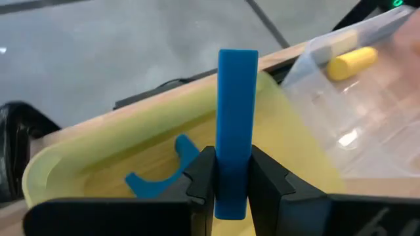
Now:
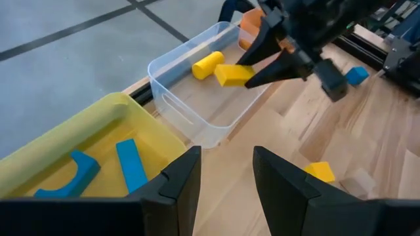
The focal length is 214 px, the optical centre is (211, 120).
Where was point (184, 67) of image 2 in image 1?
[323, 56]
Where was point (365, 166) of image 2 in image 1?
out of view
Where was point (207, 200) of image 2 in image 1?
out of view
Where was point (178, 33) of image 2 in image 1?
[262, 12]
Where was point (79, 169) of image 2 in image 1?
[182, 160]
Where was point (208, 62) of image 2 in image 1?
[357, 59]
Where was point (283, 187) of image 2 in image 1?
on the gripper
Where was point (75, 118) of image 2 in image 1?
[198, 90]
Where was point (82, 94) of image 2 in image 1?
[153, 49]
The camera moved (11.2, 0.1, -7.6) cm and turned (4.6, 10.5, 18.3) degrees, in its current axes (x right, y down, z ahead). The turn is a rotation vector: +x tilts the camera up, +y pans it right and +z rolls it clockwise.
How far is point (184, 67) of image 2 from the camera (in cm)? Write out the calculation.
In image 1: (323, 56)
Lens distortion: small
Corrected for the turn = (323, 56) rotated by (-4.6, -10.5, -18.3) degrees = (255, 55)
Shift in x = 255 - 184 = 71 px
Pixels from centre = 255 - 211 = 44 px
Depth = (focal length * move right - pixels from centre * move ahead) / shift = (214 * 11.2 - 44 * (-7.6)) / 71 = (2396.8 - (-334.4)) / 71 = 2731.2 / 71 = 38.5 cm
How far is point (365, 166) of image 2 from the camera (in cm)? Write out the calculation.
In image 1: out of view, so can't triangulate
Depth ≈ 37.0 cm
